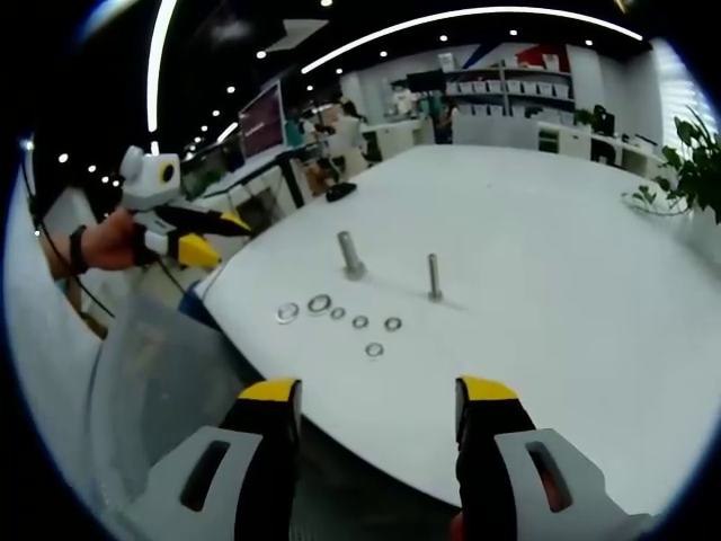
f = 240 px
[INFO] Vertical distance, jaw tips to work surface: 81 mm.
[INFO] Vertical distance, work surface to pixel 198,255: 145 mm.
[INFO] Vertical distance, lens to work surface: 204 mm.
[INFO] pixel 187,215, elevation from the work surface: 177 mm.
